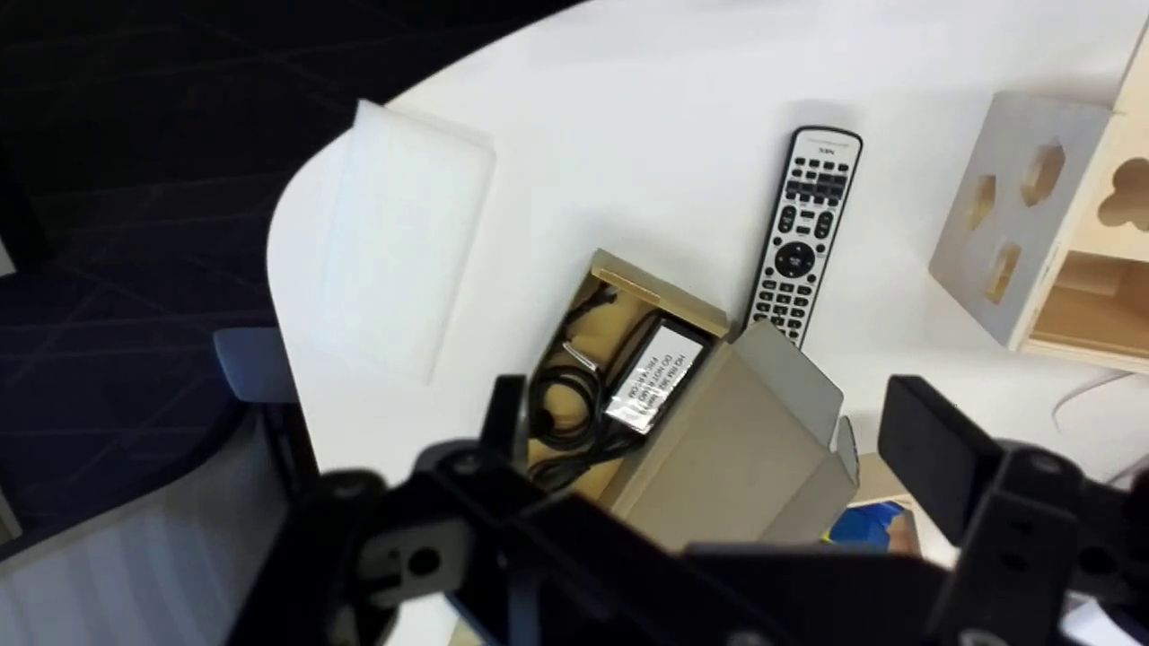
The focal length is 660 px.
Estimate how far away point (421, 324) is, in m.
0.595
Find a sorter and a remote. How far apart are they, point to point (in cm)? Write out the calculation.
Sorter: pixel (1047, 236), depth: about 37.7 cm
Remote: pixel (802, 238), depth: about 50.0 cm
Offset in the image plane: about 9.9 cm
Depth offset = 50.0 - 37.7 = 12.3 cm
Total distance = sqrt(offset in the image plane^2 + depth offset^2) = sqrt(9.9^2 + 12.3^2) = 15.8 cm
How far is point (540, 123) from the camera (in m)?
0.511
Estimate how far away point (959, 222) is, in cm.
47.9
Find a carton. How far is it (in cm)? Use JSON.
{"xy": [727, 448], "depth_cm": 51.2}
